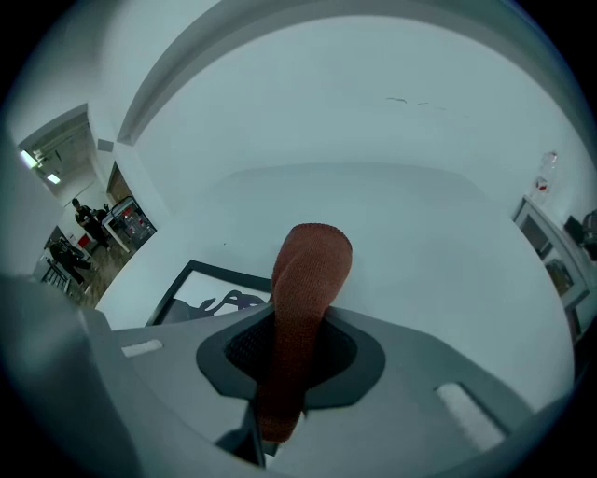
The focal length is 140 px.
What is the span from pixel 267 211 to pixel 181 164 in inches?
39.12

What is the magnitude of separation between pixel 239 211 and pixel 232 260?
13.9 cm

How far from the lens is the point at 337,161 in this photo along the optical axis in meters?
0.483

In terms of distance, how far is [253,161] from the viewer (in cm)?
63.4

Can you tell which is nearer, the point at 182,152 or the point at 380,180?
the point at 380,180

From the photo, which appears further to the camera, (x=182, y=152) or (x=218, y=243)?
(x=182, y=152)

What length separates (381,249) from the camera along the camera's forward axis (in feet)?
0.544

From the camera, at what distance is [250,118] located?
1.622 feet

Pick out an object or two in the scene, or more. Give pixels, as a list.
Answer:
- cloth (303,272)

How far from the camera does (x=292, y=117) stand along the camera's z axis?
45.8 centimetres

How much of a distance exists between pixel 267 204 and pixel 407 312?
0.943ft

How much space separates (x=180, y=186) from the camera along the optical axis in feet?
2.847

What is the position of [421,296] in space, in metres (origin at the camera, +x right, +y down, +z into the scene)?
(0.129, 0.064, 0.113)

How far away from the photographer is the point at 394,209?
22.3 centimetres

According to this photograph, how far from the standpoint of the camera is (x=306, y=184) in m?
0.344

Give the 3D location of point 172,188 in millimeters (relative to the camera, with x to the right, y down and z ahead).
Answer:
(-1052, -398, 909)

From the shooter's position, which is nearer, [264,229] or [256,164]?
[264,229]

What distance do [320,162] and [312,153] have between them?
87 mm
